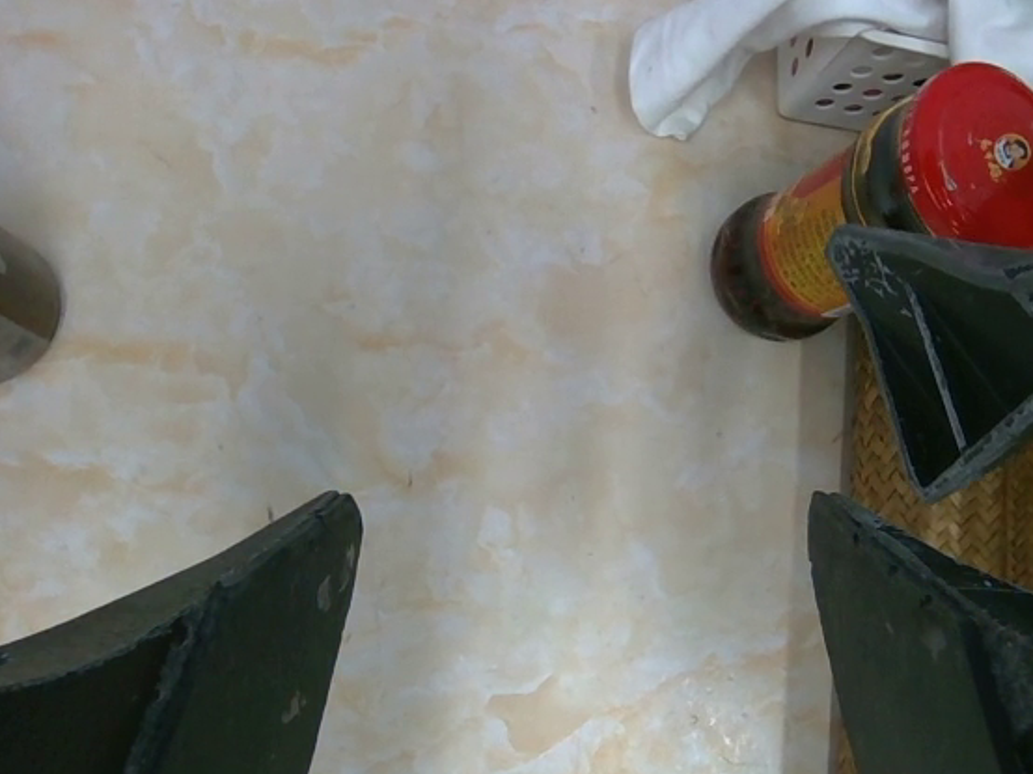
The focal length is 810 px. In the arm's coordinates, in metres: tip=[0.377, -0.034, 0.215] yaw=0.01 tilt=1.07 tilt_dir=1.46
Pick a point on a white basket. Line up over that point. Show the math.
White basket: pixel (843, 75)
Spot straight below the gripper: (479, 539)
Error right in the picture ≈ 0.146 m
Error up in the picture ≈ 0.200 m
Picture right, in the arm's axes = (cos(yaw), sin(yaw)) = (cos(0.01), sin(0.01)) = (1.000, 0.010)
Picture up, in the arm's axes = (-sin(yaw), cos(yaw)) = (-0.010, 1.000)
Move = error right × picture right + error up × picture up = 0.146 × (1.000, 0.010) + 0.200 × (-0.010, 1.000) = (0.144, 0.201) m
Target = tip + move = (0.377, -0.034) + (0.144, 0.201) = (0.521, 0.167) m
Distance to move = √(0.144² + 0.201²) = 0.247 m
Lined up before the move (within 0.02 m)? 0.247 ≥ 0.02, so no
